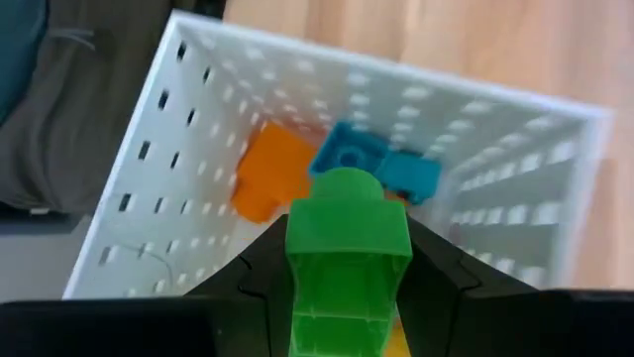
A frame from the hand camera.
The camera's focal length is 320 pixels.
Q1. The white perforated tray at pixel (x=188, y=129) is how far from the camera (m)? Roughly is fine.
A1. 0.14

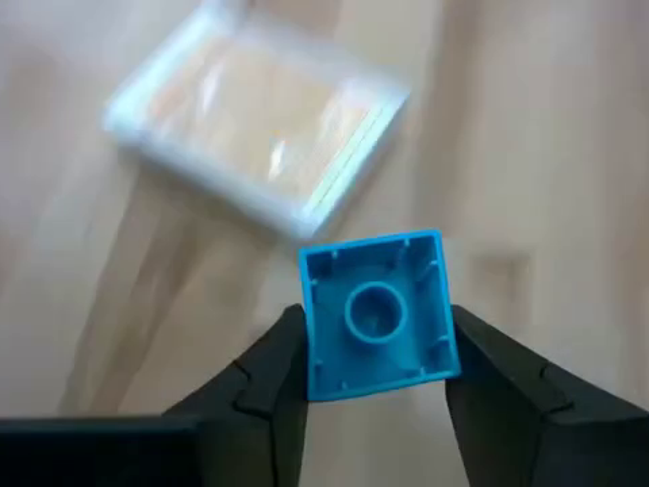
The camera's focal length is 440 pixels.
Q2. Pixel (x=248, y=332) is how far from the camera (m)? Roughly is fine.
A2. 0.15

